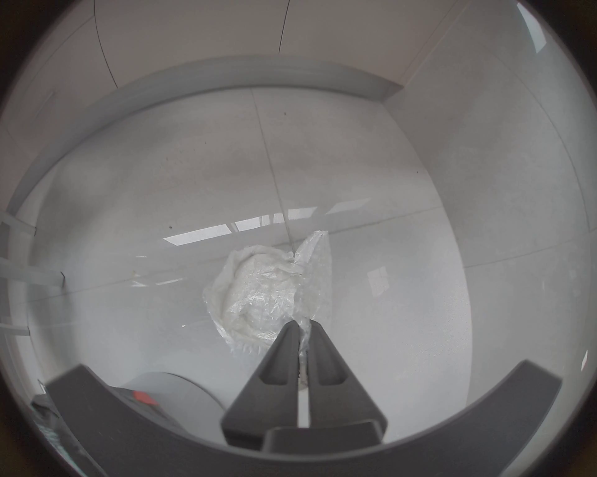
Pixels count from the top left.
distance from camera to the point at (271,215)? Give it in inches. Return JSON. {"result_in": 10.0}
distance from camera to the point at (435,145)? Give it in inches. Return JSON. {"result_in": 13.3}
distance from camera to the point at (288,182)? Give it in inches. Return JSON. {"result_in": 10.9}
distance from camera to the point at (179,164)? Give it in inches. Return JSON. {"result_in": 9.5}
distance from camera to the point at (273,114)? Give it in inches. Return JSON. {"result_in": 12.5}
